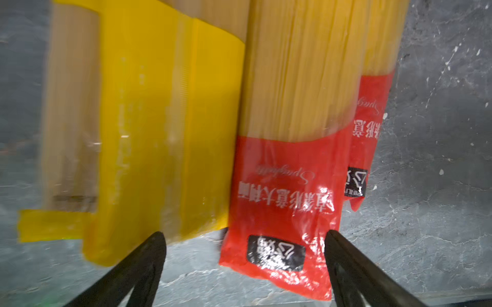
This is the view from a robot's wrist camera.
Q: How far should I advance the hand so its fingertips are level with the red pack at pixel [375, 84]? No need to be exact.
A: 7 cm forward.
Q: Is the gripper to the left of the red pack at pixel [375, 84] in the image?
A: Yep.
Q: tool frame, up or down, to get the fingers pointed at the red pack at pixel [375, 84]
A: Up.
